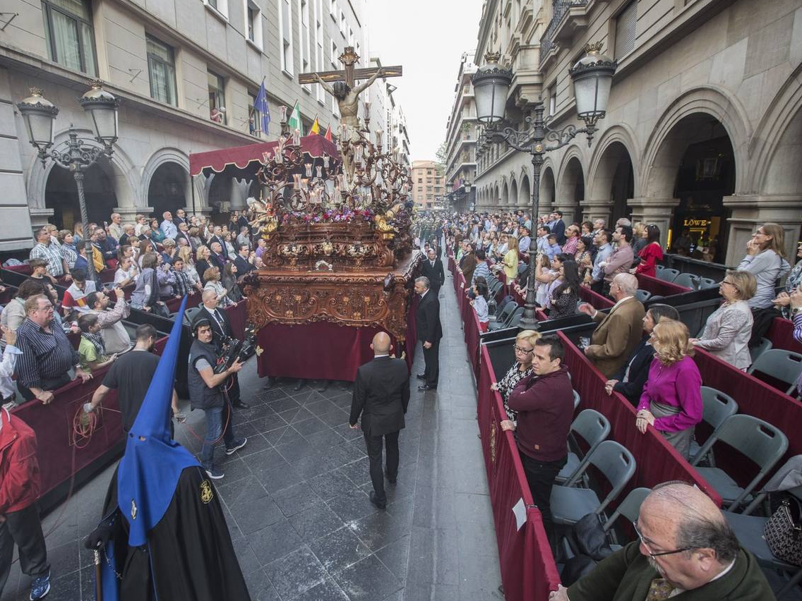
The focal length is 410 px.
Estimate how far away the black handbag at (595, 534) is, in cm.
259.4
